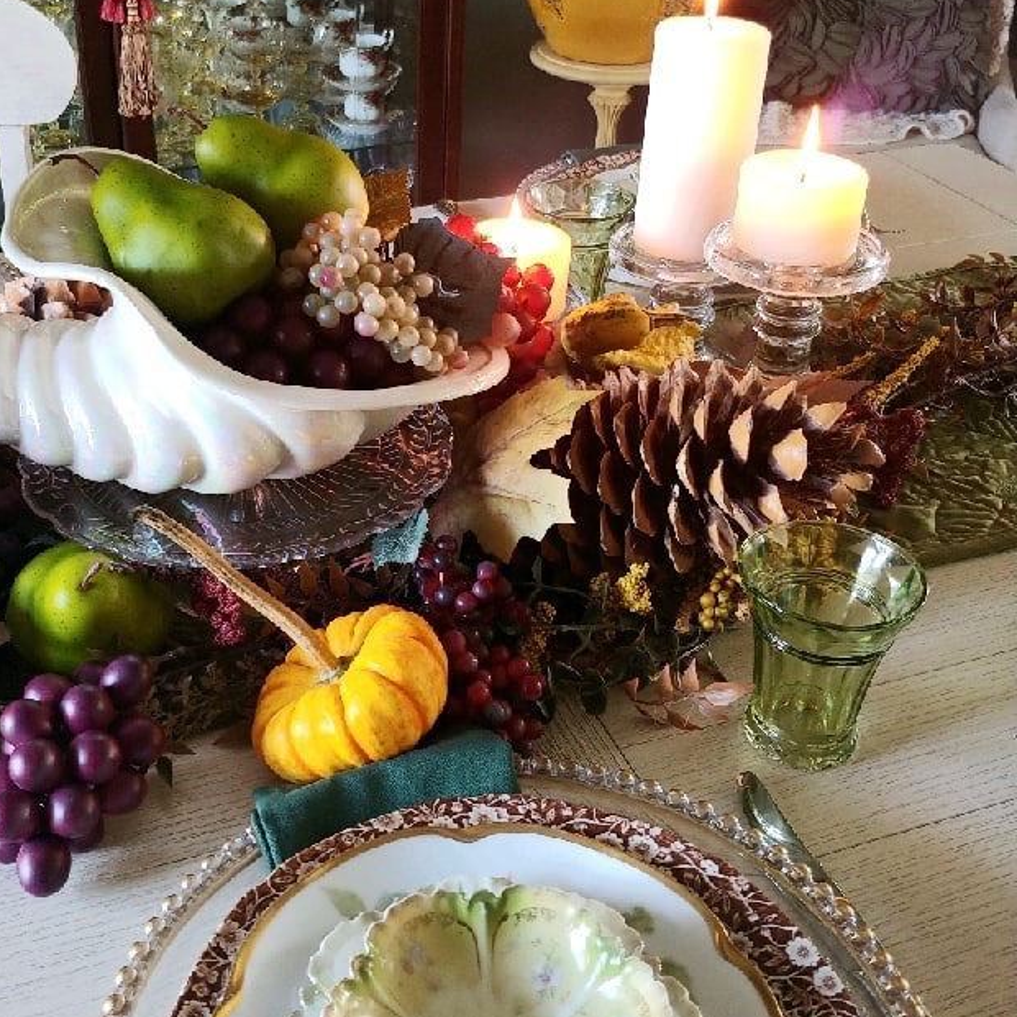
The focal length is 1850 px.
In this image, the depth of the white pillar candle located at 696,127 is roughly 124 centimetres.
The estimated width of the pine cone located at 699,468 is 11 centimetres.
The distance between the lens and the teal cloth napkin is 90 centimetres.
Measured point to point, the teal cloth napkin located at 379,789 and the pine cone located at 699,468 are 25 centimetres apart.
